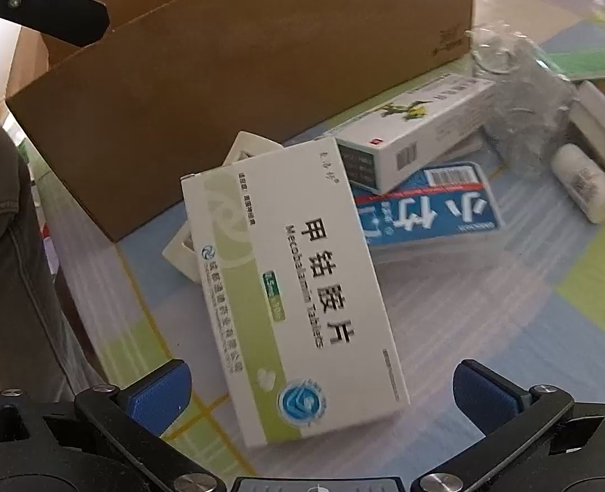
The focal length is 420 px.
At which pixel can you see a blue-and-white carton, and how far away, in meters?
[426,211], 0.201 meters

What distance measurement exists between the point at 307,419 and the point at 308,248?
7.0cm

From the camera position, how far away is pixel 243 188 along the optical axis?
0.591 ft

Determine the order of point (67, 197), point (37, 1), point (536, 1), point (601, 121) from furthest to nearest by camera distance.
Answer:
point (536, 1) → point (67, 197) → point (601, 121) → point (37, 1)

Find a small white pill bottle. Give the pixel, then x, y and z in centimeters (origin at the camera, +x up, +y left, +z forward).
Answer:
[589,191], at (3.3, -16.5, 20.1)

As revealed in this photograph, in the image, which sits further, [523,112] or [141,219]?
[141,219]

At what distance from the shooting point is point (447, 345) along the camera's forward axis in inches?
7.57

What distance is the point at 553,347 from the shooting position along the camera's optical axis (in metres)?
0.18

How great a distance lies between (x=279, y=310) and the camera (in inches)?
6.66

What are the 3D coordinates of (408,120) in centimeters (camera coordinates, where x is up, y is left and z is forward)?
(6.6, -5.5, 21.0)

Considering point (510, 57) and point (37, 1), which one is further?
point (510, 57)

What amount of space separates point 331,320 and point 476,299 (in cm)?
8.5

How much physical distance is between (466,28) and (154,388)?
360 mm

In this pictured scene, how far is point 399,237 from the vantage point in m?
0.20

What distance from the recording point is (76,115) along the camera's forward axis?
190 mm

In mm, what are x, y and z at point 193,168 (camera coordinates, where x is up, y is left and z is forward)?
(50, 71, 264)

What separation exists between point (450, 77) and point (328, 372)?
0.21m

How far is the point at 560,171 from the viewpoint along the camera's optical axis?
0.22 m

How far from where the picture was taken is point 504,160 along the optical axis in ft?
0.82
